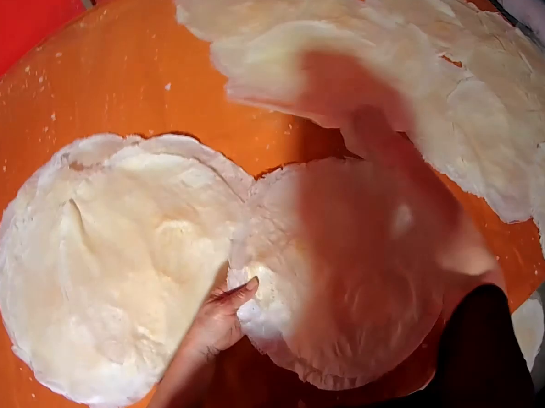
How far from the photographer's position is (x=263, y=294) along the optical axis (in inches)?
13.75

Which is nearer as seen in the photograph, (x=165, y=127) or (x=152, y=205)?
(x=152, y=205)

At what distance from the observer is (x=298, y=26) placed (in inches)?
22.35

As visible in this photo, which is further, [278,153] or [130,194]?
[278,153]

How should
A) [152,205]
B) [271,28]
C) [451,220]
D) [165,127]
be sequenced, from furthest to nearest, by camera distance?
[271,28], [165,127], [152,205], [451,220]

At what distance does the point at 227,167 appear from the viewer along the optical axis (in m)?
0.478

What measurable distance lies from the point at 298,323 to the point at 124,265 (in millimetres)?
276

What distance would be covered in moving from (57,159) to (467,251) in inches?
27.40

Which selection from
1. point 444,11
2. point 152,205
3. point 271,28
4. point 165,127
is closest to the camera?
point 152,205

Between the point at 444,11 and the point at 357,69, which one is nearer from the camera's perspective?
the point at 357,69

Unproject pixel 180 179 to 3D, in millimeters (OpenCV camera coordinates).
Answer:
(-153, -40, 450)

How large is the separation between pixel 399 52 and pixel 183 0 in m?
0.589

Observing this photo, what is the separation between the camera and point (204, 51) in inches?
22.23

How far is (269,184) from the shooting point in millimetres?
450

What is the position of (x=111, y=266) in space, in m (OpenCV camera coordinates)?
(-0.251, 0.102, 0.385)

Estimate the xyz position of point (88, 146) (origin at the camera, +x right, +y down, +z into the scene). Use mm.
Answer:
(-359, -112, 460)

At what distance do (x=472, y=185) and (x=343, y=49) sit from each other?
41.1 centimetres

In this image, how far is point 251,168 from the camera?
49.0cm

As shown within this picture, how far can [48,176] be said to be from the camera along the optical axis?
0.414 meters

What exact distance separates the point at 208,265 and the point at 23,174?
0.551m

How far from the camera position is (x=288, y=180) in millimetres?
461

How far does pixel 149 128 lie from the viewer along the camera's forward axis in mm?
498

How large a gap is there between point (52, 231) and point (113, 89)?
342mm
